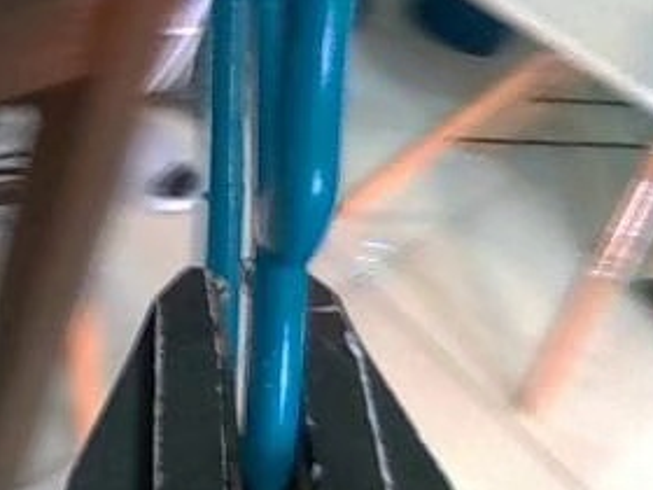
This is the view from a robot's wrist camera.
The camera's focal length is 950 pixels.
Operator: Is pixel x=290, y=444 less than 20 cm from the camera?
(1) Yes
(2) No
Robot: (1)
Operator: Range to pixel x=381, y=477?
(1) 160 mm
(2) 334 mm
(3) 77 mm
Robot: (3)
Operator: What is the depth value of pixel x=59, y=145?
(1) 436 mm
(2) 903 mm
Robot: (1)
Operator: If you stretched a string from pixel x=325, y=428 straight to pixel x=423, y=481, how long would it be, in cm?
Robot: 0.8 cm
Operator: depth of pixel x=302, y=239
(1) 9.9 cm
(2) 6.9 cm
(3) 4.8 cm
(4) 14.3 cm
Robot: (2)
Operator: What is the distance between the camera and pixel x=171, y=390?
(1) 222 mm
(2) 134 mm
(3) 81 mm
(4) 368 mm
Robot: (3)
